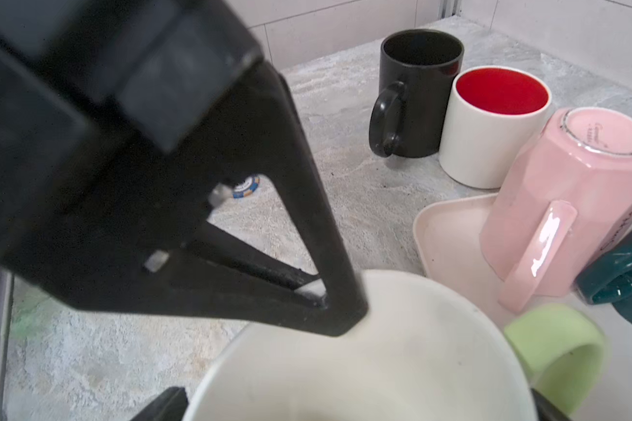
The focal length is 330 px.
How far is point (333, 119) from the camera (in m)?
0.42
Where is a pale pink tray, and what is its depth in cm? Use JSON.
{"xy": [446, 225], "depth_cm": 29.9}
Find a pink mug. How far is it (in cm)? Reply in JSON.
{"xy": [569, 203], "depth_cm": 19.3}
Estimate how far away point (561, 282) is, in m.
0.24
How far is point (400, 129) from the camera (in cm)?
34.2
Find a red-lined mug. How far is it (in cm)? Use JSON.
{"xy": [485, 136], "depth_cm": 28.4}
